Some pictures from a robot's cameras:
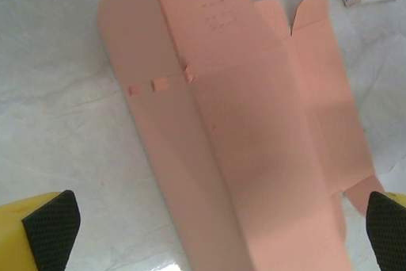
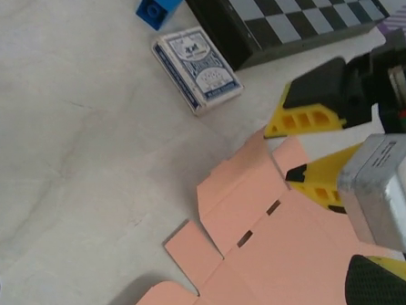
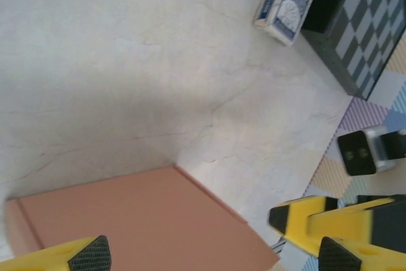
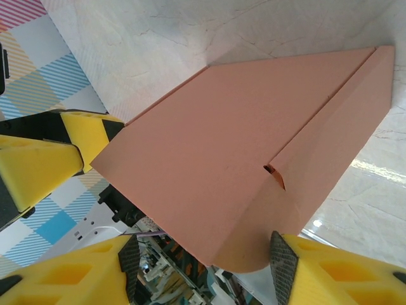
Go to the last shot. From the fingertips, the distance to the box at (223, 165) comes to 3.7 cm.
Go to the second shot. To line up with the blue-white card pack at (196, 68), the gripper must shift right.
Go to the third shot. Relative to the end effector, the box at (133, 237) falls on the left.
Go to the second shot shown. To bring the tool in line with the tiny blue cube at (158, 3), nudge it left.
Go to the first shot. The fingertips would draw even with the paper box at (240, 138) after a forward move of 2.0 cm.
